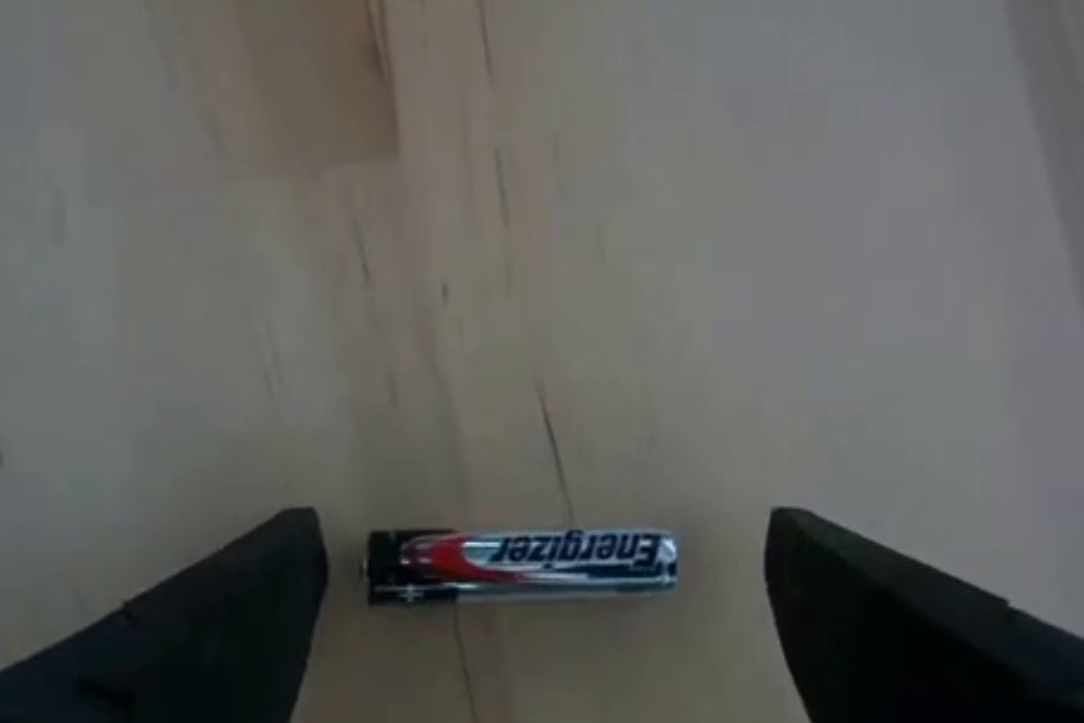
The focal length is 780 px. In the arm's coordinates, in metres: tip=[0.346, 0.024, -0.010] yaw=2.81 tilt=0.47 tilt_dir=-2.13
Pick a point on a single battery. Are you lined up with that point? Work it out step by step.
Single battery: pixel (521, 557)
Spot straight below the gripper: (528, 542)
Error right in the picture ≈ -0.002 m
Error up in the picture ≈ -0.002 m
Picture right, in the arm's axes = (cos(yaw), sin(yaw)) = (cos(2.81), sin(2.81)) = (-0.946, 0.326)
Picture up, in the arm's axes = (-sin(yaw), cos(yaw)) = (-0.326, -0.946)
Move = error right · picture right + error up · picture up = -0.002 · (-0.946, 0.326) + (-0.002) · (-0.326, -0.946) = (0.003, 0.001) m
Goal = tip + move = (0.346, 0.024) + (0.003, 0.001) = (0.349, 0.025) m
Length of the move = √(0.003² + 0.001²) = 0.003 m
Lined up (within 0.02 m)? 0.003 < 0.02, so yes
